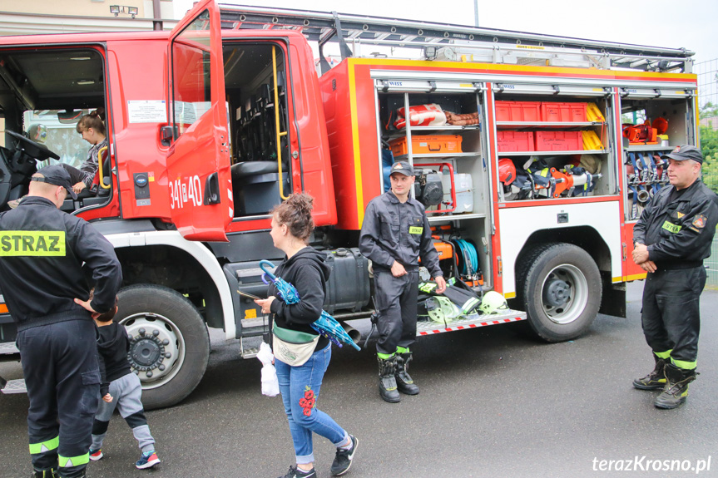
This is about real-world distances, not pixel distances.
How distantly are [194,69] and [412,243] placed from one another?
2130 mm

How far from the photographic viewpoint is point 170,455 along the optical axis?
356cm

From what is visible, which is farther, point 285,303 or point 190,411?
point 190,411

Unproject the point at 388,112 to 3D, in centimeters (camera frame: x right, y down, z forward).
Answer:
(28, -119, 524)

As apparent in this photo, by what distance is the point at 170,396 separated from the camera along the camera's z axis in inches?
169

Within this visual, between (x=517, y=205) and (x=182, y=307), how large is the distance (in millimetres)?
3241

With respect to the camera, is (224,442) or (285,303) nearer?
(285,303)

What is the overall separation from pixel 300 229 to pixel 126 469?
191 cm

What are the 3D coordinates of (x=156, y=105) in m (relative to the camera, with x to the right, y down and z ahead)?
(-1.55, -1.02, 4.29)

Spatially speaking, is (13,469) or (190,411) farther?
(190,411)

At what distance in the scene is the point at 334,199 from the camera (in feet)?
15.5

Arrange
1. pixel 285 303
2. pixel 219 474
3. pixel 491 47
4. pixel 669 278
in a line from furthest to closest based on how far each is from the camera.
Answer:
pixel 491 47, pixel 669 278, pixel 219 474, pixel 285 303

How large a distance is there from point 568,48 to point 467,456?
4786 millimetres

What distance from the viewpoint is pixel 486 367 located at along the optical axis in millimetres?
5184

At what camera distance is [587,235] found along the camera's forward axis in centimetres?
601

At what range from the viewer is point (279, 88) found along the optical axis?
182 inches

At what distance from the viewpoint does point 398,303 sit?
4.44 m

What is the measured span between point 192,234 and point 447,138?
2588 millimetres

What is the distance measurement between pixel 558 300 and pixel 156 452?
13.3 feet

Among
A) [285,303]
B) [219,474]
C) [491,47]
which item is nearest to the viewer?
[285,303]

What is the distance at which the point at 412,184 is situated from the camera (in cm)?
473

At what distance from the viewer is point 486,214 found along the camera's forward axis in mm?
5375

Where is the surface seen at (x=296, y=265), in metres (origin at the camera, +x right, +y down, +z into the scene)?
(-0.31, 0.13, 2.80)
